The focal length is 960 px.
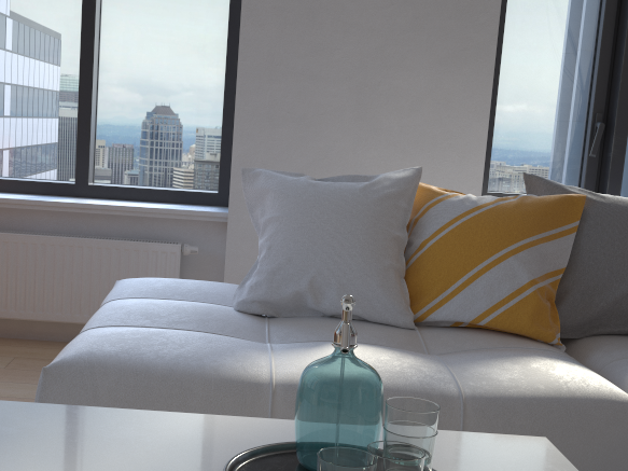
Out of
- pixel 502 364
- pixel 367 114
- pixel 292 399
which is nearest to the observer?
pixel 292 399

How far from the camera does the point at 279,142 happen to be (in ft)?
12.5

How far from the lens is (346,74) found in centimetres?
380

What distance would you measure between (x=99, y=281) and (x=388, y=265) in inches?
63.6

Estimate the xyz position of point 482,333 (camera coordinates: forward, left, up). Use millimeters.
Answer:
(2611, -449, -264)

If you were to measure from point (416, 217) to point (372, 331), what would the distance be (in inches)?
17.1

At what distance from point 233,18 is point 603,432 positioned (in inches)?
101

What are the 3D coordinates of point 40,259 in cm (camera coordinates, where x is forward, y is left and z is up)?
(383, 112, -10)

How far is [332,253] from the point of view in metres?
2.65

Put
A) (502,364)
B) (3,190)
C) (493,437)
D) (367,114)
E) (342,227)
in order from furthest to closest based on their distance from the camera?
(3,190) → (367,114) → (342,227) → (502,364) → (493,437)

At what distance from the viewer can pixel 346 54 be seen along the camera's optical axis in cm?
379

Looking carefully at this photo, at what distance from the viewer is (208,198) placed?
415 centimetres

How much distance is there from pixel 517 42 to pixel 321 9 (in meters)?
1.01

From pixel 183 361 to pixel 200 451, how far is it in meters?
0.65

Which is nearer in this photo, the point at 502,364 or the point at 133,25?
the point at 502,364

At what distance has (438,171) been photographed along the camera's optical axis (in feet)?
12.7

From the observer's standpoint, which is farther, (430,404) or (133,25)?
(133,25)

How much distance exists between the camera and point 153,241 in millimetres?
3881

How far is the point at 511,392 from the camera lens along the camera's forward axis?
2.12m

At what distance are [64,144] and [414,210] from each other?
197 centimetres

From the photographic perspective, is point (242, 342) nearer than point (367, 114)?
Yes

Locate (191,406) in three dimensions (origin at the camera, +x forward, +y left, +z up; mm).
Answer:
(2020, 262, -367)

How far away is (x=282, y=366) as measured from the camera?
2139 mm
